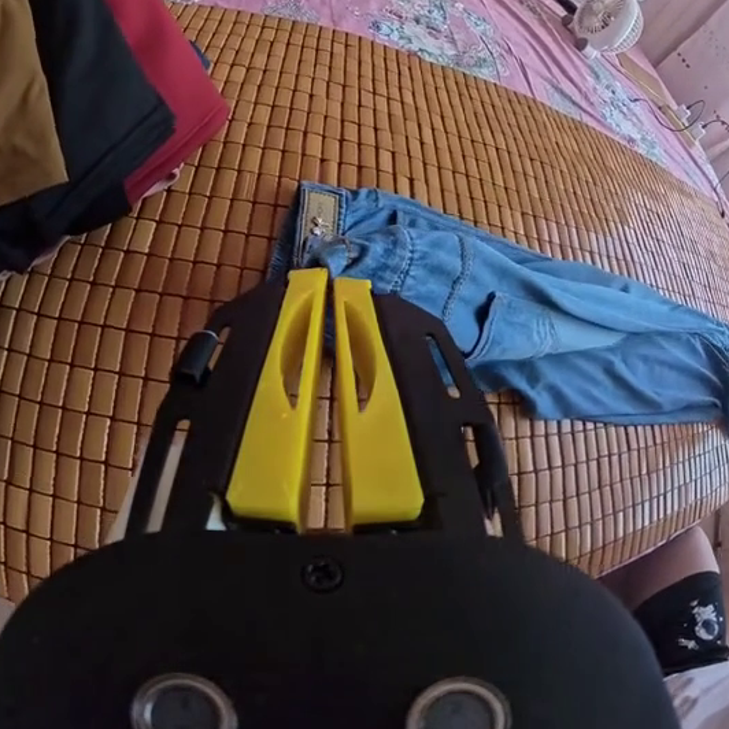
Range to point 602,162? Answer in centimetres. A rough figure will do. about 78 cm
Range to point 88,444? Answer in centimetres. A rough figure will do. about 34 cm
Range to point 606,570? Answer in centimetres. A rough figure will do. about 52 cm
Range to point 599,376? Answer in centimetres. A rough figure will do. about 58 cm
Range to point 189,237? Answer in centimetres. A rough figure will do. about 41 cm
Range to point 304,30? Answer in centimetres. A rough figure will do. about 55 cm
